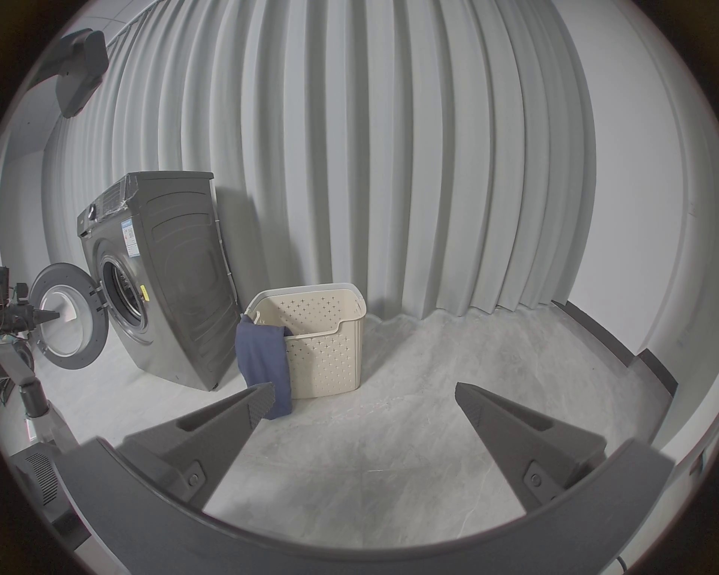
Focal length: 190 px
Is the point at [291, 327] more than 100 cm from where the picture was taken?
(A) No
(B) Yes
A
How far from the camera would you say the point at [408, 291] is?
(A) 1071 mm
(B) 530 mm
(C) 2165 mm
A
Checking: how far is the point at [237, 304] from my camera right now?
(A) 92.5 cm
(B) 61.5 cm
A
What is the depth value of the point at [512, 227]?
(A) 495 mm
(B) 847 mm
B
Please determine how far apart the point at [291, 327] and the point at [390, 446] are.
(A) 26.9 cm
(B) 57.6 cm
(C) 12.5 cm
B
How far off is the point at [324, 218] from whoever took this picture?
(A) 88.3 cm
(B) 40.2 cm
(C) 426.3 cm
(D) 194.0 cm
A
